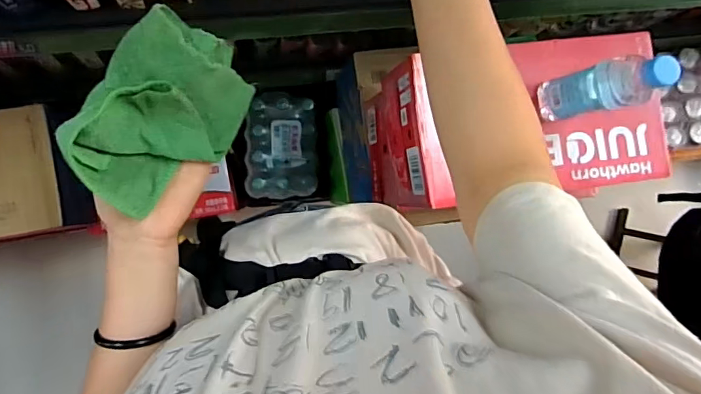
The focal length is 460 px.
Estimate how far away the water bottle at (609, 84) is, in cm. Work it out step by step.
Edge pixels: (537, 100), (681, 69)
Actual size ≈ 18.0 cm
Size in pixels = √((681 − 537)² + (100 − 69)²) = 147 px
Distance from the camera = focal length × actual size ÷ size in pixels = 460 × 18.0 ÷ 147 = 56.3 cm
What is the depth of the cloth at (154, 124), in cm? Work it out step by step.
Edge pixels: (224, 39), (106, 203)
Actual size ≈ 16.9 cm
Size in pixels = √((224 − 106)² + (203 − 39)²) = 202 px
Distance from the camera = focal length × actual size ÷ size in pixels = 460 × 16.9 ÷ 202 = 38.5 cm
